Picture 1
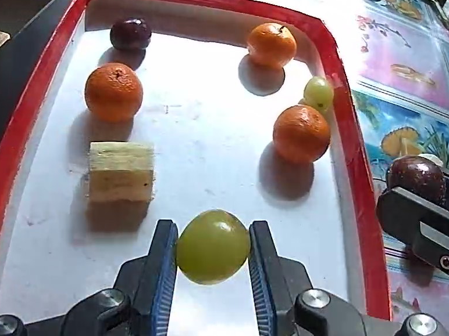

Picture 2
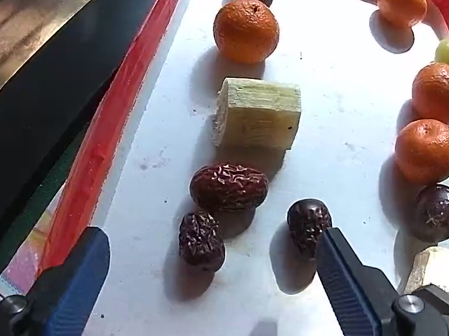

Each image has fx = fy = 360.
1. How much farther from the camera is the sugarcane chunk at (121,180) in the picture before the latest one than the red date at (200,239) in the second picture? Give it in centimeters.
4cm
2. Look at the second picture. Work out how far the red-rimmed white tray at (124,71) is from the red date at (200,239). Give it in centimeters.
8cm
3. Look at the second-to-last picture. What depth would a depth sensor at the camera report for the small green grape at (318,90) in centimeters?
25cm
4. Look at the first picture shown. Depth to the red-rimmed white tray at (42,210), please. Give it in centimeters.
18cm
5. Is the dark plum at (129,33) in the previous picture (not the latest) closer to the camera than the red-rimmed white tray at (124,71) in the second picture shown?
nope
